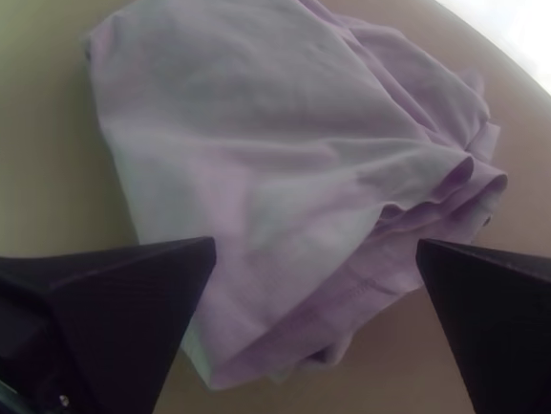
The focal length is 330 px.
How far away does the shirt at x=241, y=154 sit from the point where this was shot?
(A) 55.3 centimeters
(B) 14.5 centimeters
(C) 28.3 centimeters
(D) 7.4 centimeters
(B)

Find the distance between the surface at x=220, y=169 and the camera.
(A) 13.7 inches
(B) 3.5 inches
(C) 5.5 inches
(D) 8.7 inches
(C)

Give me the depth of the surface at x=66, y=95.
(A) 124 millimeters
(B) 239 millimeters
(B)

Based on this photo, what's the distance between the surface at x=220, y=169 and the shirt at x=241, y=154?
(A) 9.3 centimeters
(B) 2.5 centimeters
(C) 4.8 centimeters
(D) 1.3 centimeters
(D)

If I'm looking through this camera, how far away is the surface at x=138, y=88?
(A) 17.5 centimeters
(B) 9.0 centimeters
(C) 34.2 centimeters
(A)

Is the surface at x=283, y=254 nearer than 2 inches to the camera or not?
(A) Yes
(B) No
(B)

